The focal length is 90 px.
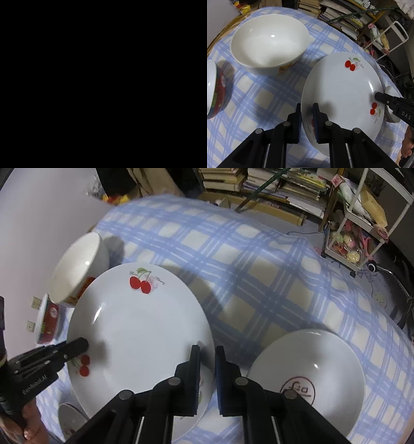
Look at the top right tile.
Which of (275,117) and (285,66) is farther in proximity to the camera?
(275,117)

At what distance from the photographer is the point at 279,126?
6.9 cm

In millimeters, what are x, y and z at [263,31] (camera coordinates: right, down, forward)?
(-96, -107, 147)

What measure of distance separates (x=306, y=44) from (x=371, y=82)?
0.511 feet

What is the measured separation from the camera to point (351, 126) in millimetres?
145

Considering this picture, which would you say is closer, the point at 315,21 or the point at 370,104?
the point at 370,104

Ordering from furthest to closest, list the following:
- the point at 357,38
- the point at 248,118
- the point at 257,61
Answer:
the point at 357,38 > the point at 257,61 > the point at 248,118

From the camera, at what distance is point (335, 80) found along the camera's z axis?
0.15 m

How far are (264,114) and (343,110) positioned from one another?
5.32 inches

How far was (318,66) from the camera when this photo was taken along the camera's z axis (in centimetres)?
12.6

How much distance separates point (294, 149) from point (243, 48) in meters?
0.21

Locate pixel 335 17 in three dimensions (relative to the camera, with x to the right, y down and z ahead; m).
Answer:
(0.233, -0.597, 0.636)

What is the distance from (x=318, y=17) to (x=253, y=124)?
912mm

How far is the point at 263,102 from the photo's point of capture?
0.14 metres

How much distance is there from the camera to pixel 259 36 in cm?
14.9

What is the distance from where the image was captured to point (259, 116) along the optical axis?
129 mm

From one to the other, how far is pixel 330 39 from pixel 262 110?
0.23 m

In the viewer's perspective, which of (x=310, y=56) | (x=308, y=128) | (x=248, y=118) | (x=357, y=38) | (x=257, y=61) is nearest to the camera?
(x=308, y=128)

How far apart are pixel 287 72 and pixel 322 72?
6.7cm

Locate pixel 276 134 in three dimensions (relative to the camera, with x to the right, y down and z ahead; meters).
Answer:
(-0.026, 0.039, 0.060)

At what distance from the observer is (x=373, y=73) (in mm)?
163

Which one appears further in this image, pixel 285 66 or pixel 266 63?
pixel 266 63

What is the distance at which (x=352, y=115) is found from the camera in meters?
0.15
